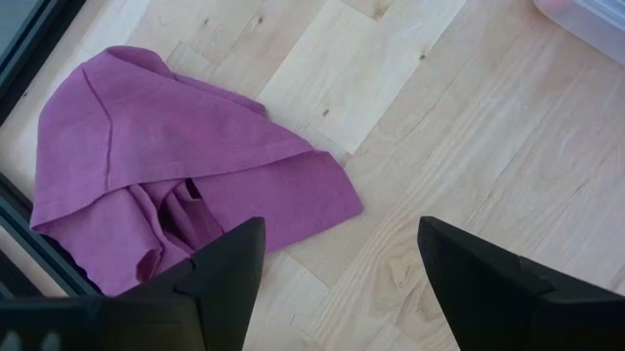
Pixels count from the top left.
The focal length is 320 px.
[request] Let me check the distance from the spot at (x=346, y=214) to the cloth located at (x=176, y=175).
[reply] roughly 13.0 cm
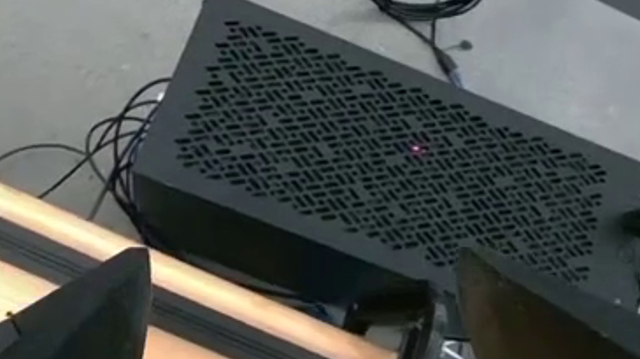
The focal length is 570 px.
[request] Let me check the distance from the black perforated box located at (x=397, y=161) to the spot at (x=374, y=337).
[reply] roughly 30.3 cm
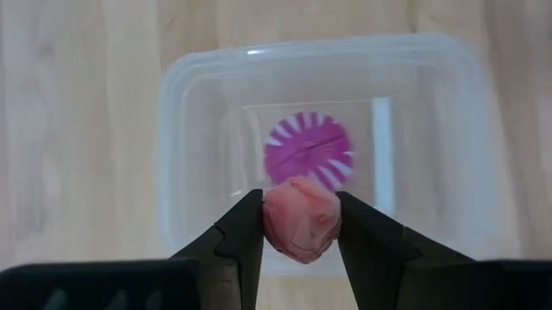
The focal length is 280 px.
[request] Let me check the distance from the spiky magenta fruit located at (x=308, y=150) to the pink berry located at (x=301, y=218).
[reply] roughly 6.6 cm
